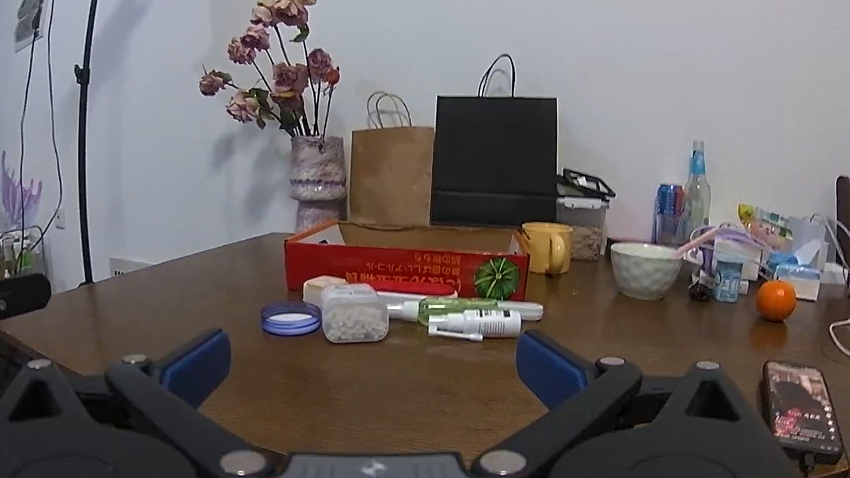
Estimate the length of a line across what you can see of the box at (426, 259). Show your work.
Physical size ≈ 32.2 cm
Opposite edges: (284, 254), (528, 264)
Size in the image = √((528 - 284)² + (264 - 254)²) = 244 px
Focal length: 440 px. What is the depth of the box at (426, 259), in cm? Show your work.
Distance = focal length × physical size / size in the image = 440 × 32.2 / 244 = 58.1 cm
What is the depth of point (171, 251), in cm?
130.7
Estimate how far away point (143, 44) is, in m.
1.253
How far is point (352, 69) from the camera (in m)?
1.033
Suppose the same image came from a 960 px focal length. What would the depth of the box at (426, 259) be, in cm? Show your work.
Distance = focal length × physical size / size in the image = 960 × 32.2 / 244 = 126.7 cm
